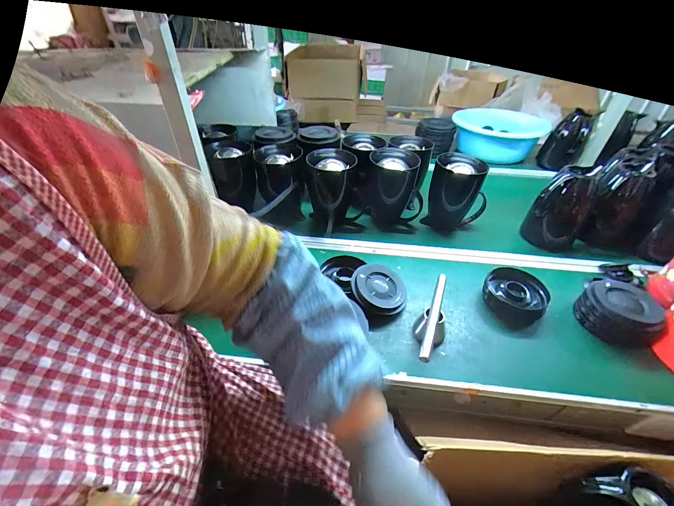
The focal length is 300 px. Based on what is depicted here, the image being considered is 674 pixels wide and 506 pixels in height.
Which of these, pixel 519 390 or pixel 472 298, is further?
pixel 472 298

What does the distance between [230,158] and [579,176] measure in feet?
2.985

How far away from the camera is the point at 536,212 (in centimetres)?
80.4

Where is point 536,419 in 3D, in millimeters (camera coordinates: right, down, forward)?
(409, 342, 613)

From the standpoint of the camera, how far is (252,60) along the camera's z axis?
0.901 meters

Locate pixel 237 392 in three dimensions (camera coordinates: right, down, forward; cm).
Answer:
(-12.9, 18.0, 38.6)

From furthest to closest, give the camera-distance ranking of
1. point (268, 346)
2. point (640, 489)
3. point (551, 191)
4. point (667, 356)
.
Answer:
point (551, 191), point (667, 356), point (640, 489), point (268, 346)

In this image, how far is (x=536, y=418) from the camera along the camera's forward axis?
0.611m

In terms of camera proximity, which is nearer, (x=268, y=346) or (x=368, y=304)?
(x=268, y=346)

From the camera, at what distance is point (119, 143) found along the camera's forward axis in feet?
0.639

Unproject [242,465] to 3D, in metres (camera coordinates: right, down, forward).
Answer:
(-0.102, 0.230, 0.323)

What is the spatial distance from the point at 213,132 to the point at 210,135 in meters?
0.018

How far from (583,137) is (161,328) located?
1.460m

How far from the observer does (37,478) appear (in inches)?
5.11

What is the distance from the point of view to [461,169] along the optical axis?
79.5cm

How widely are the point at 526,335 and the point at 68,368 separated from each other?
68.2 cm

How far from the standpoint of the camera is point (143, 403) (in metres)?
0.206

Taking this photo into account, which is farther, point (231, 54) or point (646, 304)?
point (231, 54)

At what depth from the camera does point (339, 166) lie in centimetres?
76.9

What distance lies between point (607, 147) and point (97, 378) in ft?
5.467

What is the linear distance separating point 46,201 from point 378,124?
2.086 m

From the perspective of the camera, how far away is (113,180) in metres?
0.186

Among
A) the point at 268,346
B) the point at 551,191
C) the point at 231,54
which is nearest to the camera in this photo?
the point at 268,346
